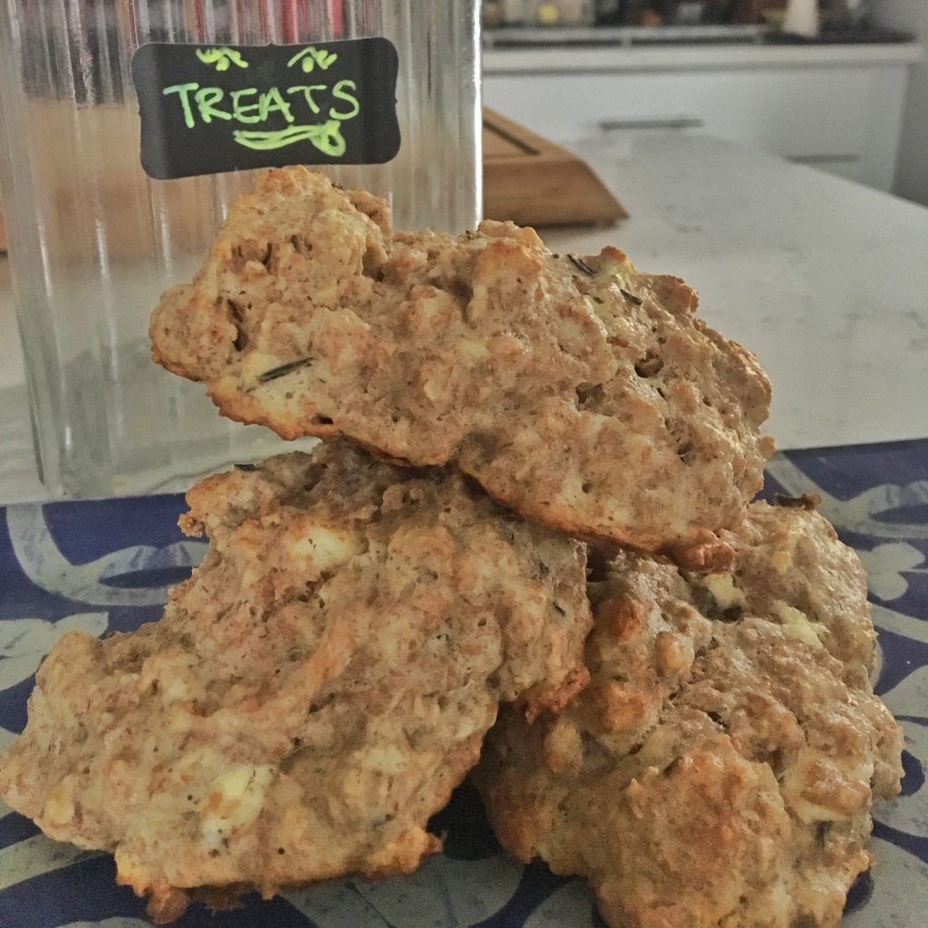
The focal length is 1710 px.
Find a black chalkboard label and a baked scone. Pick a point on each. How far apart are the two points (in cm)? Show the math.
Black chalkboard label: at (265, 105), depth ≈ 34.8 cm
Baked scone: at (475, 362), depth ≈ 24.7 cm
Offset in the image plane ≈ 7.2 cm
Depth offset = 34.8 − 24.7 = 10.1 cm
Total distance = √(offset in the image plane² + depth offset²) = √(7.2² + 10.1²) = 12.4 cm
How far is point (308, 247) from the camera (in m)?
0.25
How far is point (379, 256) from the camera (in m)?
0.26
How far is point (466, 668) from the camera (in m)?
0.25
